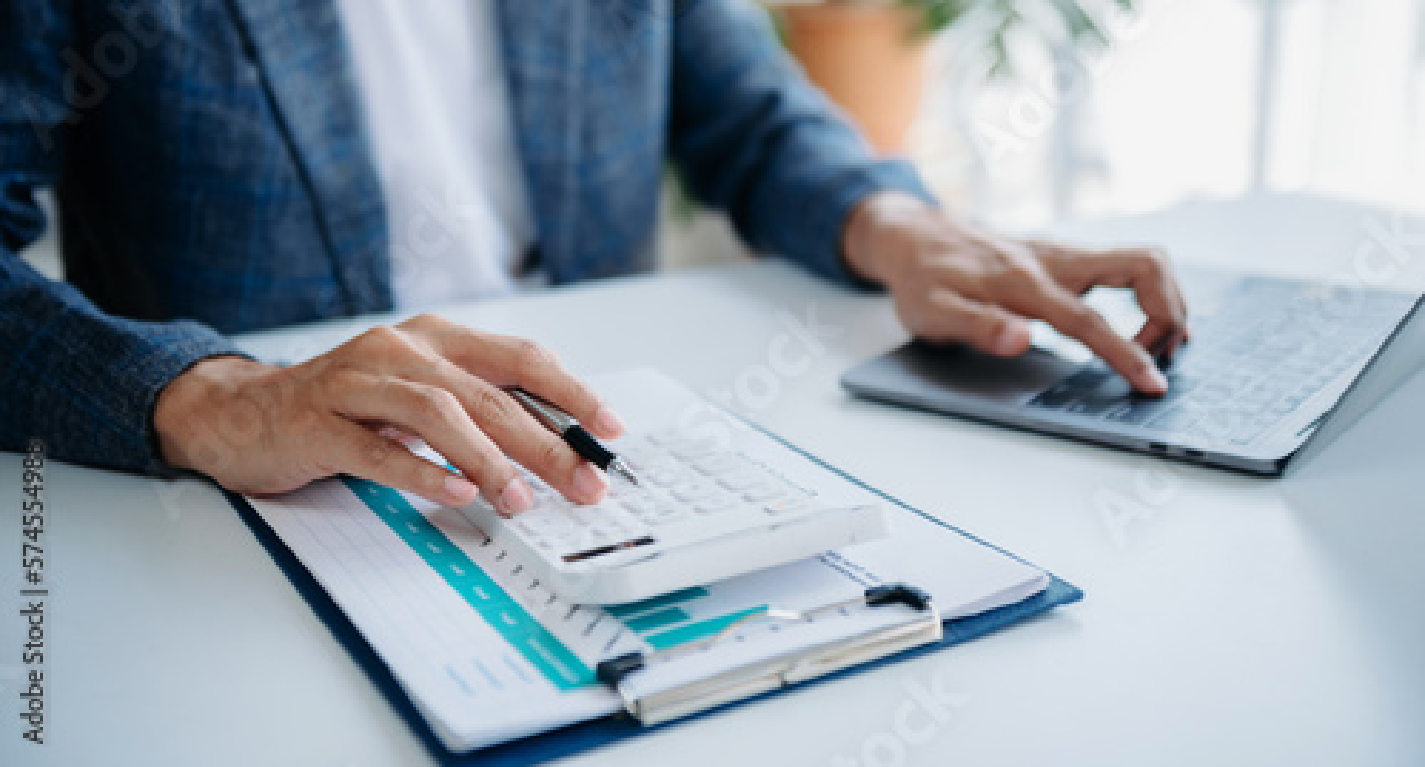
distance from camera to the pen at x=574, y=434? 29.8 in.
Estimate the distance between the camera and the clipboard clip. It's 25.4 in away.
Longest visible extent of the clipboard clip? About 4.0 in.
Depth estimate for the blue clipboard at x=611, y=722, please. 24.8 in.
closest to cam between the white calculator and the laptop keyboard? the white calculator
